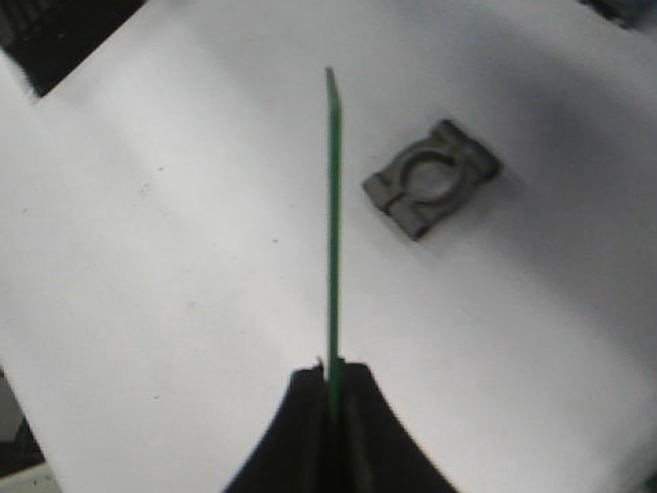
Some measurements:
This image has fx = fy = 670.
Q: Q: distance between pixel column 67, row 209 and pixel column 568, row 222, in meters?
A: approximately 0.279 m
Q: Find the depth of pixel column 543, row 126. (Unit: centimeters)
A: approximately 31.0 cm
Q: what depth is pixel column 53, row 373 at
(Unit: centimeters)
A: approximately 35.9 cm
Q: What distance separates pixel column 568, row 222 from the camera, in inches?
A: approximately 11.5 in
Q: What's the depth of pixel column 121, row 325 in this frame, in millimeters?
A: approximately 355 mm
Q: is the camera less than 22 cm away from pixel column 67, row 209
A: no
